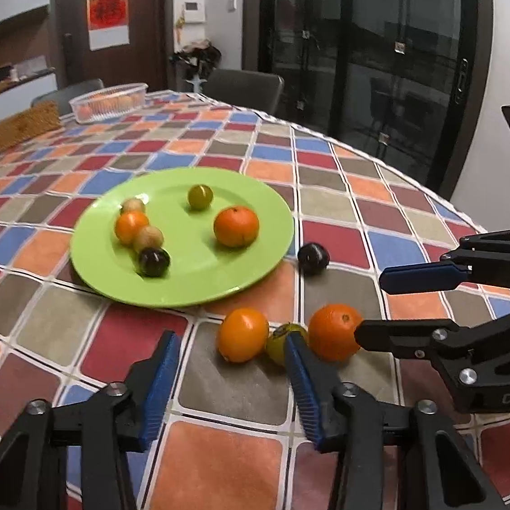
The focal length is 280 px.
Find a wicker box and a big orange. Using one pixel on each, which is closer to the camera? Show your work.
Wicker box: pixel (39, 119), depth ~ 63.4 cm
Big orange: pixel (235, 223), depth ~ 23.4 cm
Depths: 23.4 < 63.4
Closer: big orange
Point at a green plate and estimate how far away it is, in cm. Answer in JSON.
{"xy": [205, 272], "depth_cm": 22.5}
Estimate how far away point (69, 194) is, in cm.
34.6
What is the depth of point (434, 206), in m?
0.346
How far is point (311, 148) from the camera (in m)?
0.467
